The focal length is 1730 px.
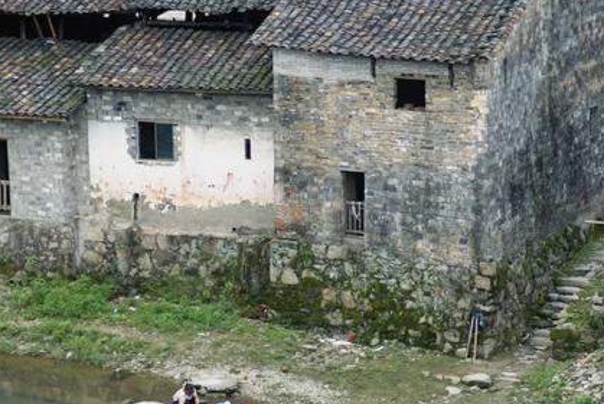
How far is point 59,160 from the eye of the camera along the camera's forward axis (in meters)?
34.0

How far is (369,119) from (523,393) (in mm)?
5595

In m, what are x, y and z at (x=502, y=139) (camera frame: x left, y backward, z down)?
(-3.53, -30.63, -1.10)

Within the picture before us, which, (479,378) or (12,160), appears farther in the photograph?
(12,160)

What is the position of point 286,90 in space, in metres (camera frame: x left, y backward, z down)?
(0.29, -31.35, -2.02)

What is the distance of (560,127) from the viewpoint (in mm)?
32928

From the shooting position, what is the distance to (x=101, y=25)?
35.8 metres

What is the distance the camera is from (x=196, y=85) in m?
32.2

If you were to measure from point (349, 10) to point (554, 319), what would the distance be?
6.67 meters

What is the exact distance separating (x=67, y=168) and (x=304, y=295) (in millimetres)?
5641

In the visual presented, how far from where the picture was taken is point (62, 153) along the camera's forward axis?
111ft

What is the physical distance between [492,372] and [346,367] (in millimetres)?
2520

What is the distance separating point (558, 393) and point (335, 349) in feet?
14.5

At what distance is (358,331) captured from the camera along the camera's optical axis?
31306 millimetres

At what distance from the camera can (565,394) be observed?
28.2m

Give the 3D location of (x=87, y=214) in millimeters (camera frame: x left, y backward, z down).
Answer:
(4242, -34105, 242)

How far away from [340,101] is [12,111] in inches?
272

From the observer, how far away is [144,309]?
32.9 m

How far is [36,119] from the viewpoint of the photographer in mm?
33657
